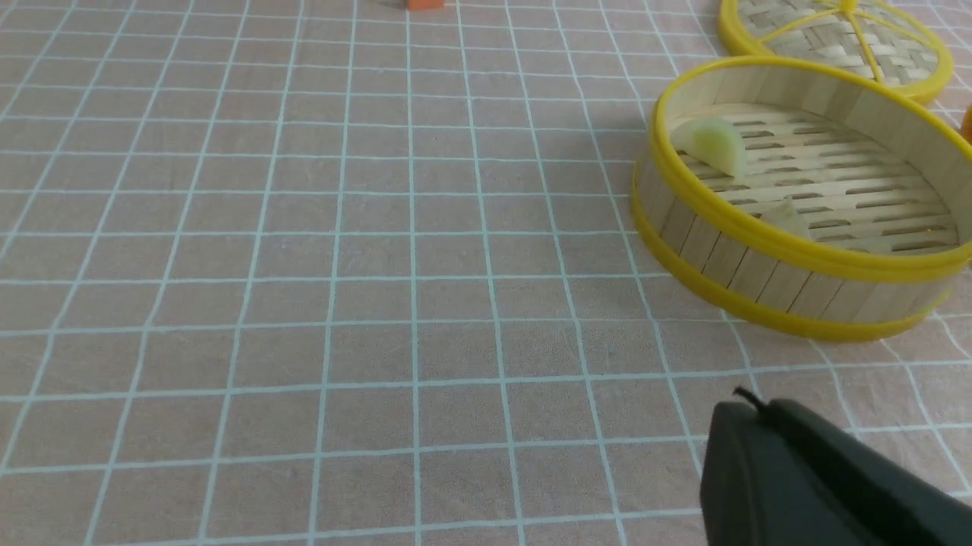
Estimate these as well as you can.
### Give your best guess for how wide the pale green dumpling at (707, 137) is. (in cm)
3.1

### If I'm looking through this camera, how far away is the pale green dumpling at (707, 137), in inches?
18.9

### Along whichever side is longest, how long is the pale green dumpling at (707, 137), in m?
0.050

